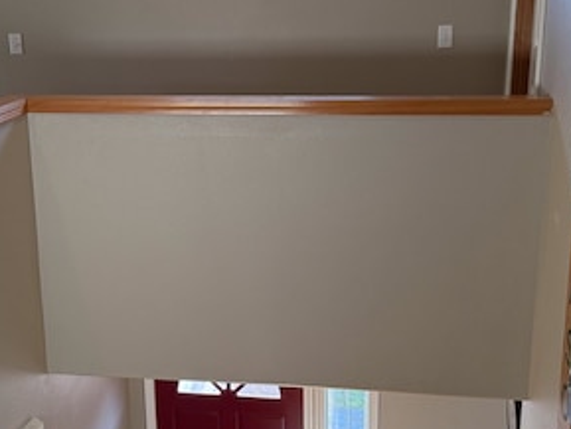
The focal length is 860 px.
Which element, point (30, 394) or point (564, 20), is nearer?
point (564, 20)

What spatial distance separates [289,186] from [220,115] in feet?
1.20

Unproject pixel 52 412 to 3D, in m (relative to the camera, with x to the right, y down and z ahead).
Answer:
(-1.02, 0.86, 3.67)

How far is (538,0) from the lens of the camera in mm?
3700

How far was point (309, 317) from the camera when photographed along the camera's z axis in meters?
3.36

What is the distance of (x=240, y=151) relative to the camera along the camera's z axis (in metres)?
3.20

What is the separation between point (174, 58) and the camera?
175 inches

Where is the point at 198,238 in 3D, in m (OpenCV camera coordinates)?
(-0.34, 0.09, 3.31)

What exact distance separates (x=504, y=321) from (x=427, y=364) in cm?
33

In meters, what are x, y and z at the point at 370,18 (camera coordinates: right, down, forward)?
(0.41, -0.95, 4.28)

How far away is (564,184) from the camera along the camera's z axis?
2.83m

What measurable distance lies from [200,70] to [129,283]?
4.85 ft

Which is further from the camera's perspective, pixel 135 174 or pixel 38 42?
pixel 38 42

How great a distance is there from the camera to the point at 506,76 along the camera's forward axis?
422 cm

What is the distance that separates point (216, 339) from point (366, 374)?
0.61 meters

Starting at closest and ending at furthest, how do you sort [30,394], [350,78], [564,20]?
[564,20], [30,394], [350,78]

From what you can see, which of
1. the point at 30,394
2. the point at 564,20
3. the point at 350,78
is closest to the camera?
the point at 564,20

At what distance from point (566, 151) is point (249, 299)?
1.28 meters

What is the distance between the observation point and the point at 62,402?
3814 millimetres

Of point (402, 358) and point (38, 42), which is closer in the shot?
point (402, 358)

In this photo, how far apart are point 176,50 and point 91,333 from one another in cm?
166

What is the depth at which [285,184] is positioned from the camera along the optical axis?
3.21 metres

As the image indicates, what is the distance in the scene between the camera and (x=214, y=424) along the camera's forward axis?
551cm
